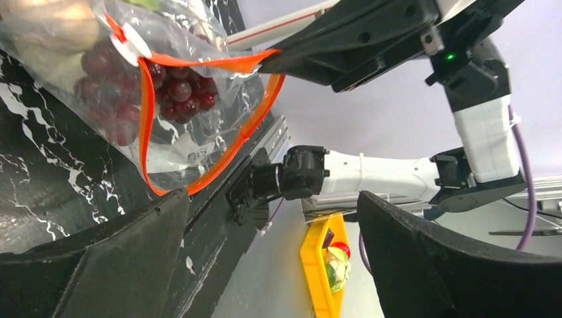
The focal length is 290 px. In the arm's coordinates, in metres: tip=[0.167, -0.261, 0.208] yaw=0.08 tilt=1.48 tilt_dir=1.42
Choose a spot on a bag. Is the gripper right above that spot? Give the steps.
Bag: pixel (131, 59)
Spot straight below the gripper: (33, 226)
Offset right in the picture ≈ -0.067 m (measured in the arm's xy plane; from this camera angle, the point appears right of the landing spot)
Offset up in the picture ≈ 0.047 m
Picture right, in the arm's axes = (cos(yaw), sin(yaw)) = (cos(0.08), sin(0.08)) = (0.997, 0.080)
Picture up, in the arm's axes = (-sin(yaw), cos(yaw)) = (-0.080, 0.997)
Move = offset right × picture right + offset up × picture up = -0.067 × (0.997, 0.080) + 0.047 × (-0.080, 0.997) = (-0.071, 0.041) m
Goal = tip + move = (0.167, -0.261) + (-0.071, 0.041) = (0.096, -0.220) m
Length of the move = √((-0.071)² + 0.041²) = 0.082 m
Lined up (within 0.02 m)? 0.082 ≥ 0.02, so no
